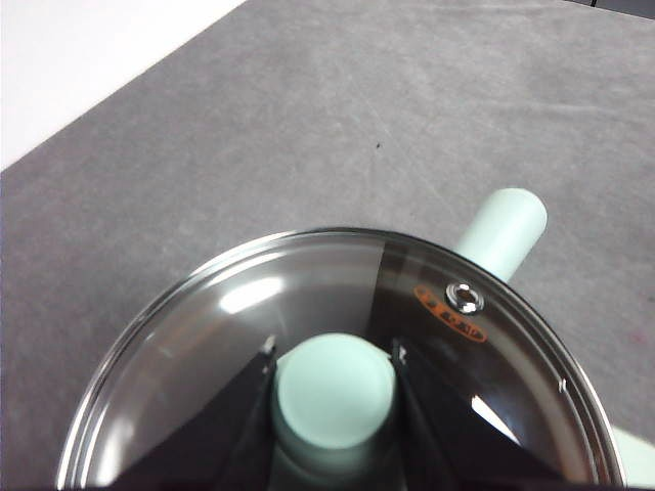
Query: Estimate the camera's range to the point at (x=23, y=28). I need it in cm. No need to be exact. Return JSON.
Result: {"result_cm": 39}
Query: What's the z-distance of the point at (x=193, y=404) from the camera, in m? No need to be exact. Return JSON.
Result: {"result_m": 0.15}
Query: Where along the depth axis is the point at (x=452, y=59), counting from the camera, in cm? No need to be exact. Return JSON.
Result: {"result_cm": 52}
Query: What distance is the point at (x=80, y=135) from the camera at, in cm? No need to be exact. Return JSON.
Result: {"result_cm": 45}
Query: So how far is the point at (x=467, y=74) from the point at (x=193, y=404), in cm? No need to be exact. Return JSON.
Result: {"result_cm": 47}
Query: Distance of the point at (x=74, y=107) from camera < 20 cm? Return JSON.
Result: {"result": false}
